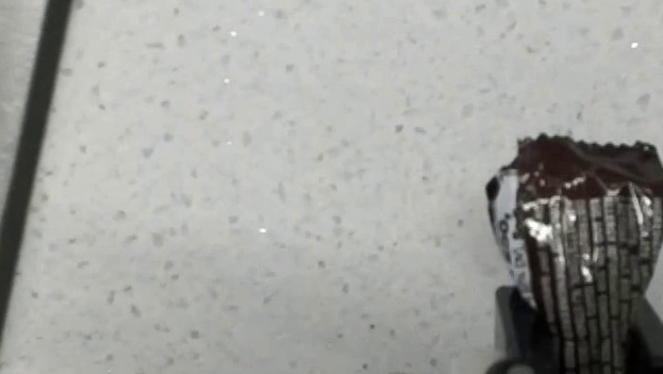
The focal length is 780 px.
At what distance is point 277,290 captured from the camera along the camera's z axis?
0.235m

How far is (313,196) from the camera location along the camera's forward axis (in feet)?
0.751

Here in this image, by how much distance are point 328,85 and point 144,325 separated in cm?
9.2

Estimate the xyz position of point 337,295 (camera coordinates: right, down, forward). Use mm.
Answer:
(2, 33, 234)

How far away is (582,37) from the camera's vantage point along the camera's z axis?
0.213 meters

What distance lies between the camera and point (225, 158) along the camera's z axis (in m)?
0.230

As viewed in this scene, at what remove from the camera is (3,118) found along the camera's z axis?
0.232 meters

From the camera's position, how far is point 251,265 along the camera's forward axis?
0.770ft

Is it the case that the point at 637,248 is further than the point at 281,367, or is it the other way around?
the point at 281,367

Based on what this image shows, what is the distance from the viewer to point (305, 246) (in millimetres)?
232

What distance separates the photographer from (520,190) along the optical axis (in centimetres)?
14.9

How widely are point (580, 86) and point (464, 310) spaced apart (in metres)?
0.074

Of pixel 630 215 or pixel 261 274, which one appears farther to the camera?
pixel 261 274

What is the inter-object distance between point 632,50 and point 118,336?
17.3 cm

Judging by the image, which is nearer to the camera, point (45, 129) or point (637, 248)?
point (637, 248)

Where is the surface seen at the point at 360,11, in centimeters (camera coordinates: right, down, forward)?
(0.8, -4.8, 21.8)

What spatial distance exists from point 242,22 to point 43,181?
0.243 feet

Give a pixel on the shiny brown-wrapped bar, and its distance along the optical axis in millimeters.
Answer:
(591, 222), 143 millimeters
